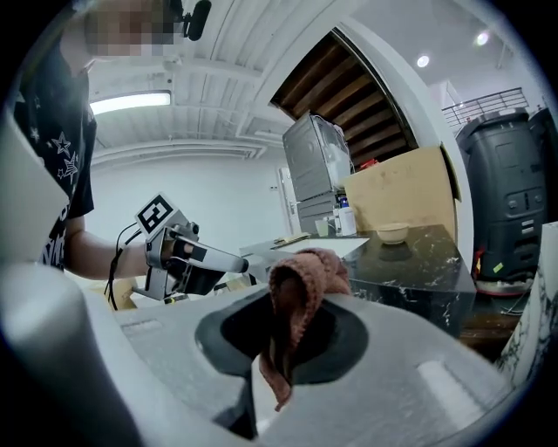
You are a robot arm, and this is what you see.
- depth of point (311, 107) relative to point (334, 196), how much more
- 0.54 m
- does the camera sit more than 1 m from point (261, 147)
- yes
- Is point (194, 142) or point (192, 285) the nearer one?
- point (192, 285)
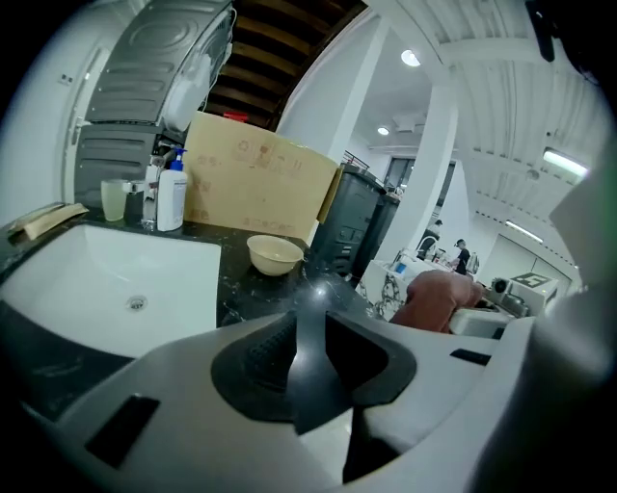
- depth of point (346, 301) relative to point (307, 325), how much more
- 0.09 m
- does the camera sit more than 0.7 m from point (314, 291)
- no
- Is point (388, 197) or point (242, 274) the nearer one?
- point (242, 274)
